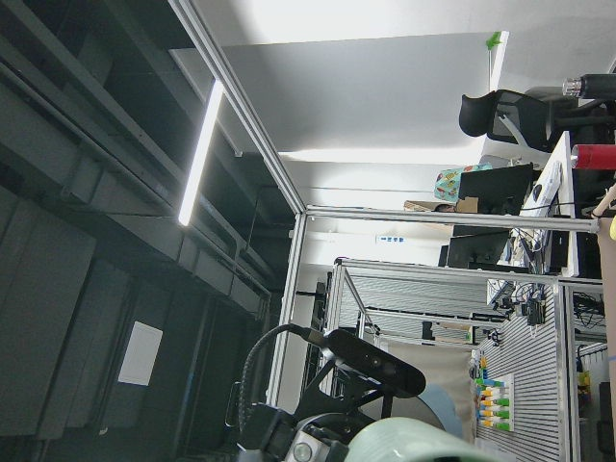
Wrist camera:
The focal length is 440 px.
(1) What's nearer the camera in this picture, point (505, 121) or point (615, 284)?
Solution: point (615, 284)
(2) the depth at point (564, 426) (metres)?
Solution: 1.60m
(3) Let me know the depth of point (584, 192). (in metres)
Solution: 1.95m
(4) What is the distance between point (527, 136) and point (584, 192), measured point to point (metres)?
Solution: 1.03m
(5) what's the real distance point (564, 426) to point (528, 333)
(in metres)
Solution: 0.62m
